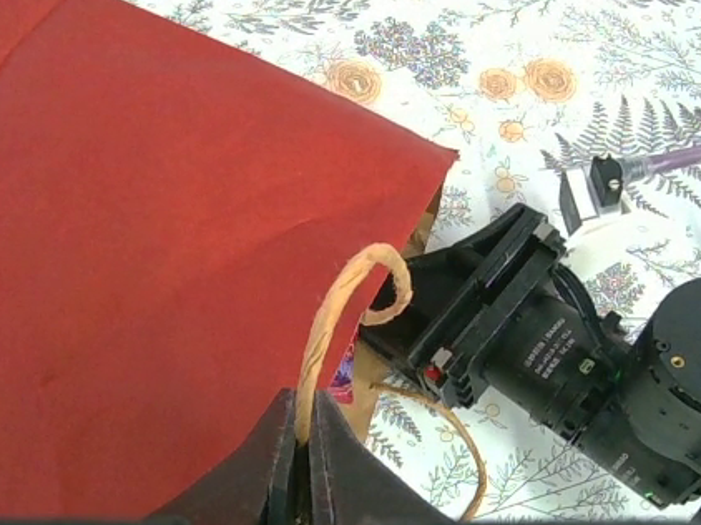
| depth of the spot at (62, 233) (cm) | 23 |
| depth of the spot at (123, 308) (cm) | 22 |
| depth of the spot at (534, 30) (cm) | 51 |
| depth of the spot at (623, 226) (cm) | 35 |
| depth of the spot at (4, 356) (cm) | 21 |
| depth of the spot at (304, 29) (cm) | 48 |
